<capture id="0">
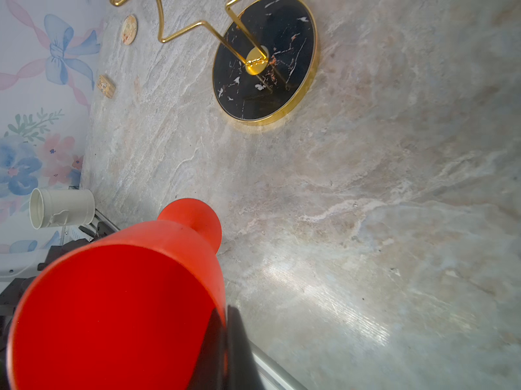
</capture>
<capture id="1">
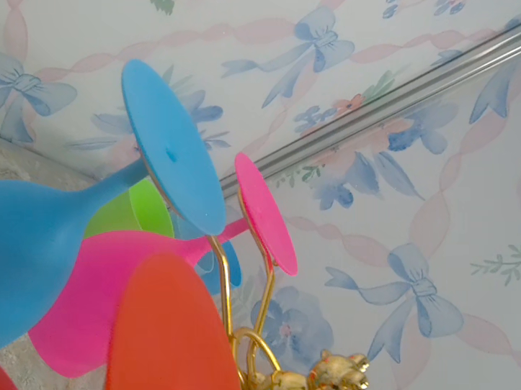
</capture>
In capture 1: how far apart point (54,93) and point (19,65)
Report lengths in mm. 66 mm
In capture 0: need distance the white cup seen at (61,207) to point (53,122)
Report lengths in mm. 233 mm
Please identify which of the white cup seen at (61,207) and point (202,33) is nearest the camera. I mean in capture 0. Point (202,33)
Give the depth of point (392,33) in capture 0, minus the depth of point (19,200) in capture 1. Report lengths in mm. 59 mm
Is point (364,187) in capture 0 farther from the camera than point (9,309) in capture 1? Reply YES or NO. YES
